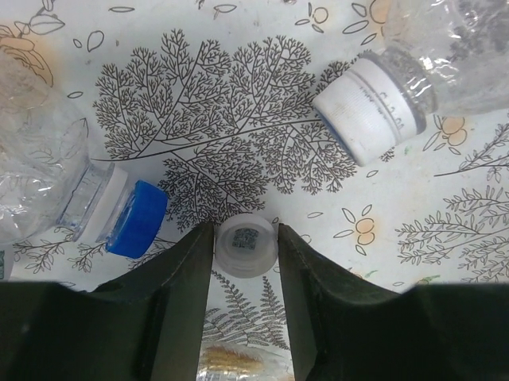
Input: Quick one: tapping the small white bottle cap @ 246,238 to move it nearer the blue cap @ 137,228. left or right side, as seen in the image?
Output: right
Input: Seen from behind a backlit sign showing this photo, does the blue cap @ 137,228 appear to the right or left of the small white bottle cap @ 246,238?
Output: right
